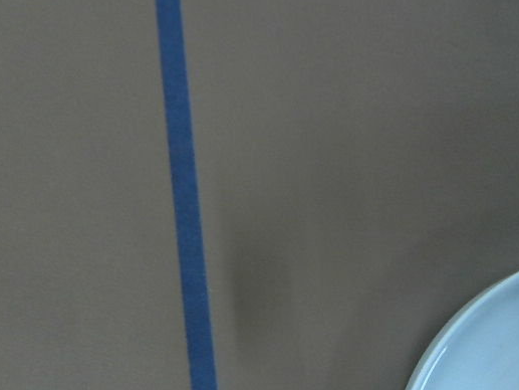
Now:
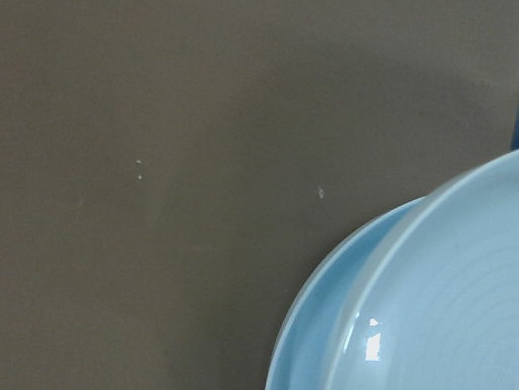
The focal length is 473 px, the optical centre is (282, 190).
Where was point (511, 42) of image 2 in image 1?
out of view
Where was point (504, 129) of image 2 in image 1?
out of view
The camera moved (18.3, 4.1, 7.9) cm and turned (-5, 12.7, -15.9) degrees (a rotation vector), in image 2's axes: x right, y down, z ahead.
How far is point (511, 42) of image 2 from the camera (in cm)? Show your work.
Same point in image 1: out of view, so can't triangulate
Depth ≈ 22.5 cm
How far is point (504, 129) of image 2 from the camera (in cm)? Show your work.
Same point in image 1: out of view, so can't triangulate
Depth ≈ 22.9 cm
